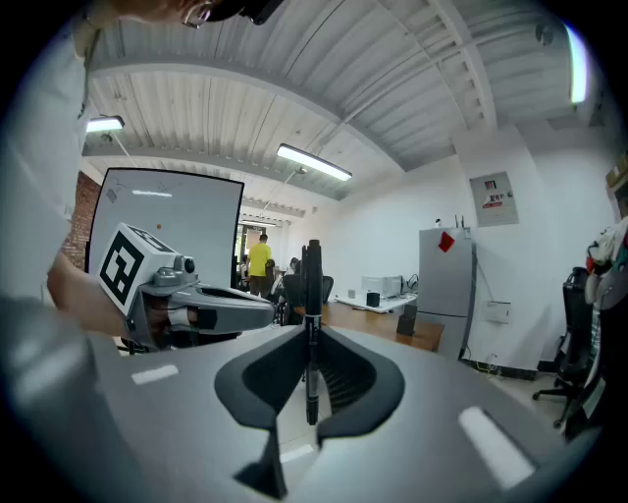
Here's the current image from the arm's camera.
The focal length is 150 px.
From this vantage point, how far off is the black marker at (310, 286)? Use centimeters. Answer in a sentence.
The black marker at (310, 286) is at a depth of 10cm.
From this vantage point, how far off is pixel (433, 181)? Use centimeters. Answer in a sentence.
Pixel (433, 181) is at a depth of 175cm.
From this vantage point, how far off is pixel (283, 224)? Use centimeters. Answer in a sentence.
Pixel (283, 224) is at a depth of 500cm.
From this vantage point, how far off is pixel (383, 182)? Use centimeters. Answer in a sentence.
Pixel (383, 182) is at a depth of 252cm.
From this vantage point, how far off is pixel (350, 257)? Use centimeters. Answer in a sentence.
Pixel (350, 257) is at a depth of 307cm.
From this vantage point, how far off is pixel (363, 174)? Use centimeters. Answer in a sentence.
Pixel (363, 174) is at a depth of 266cm.
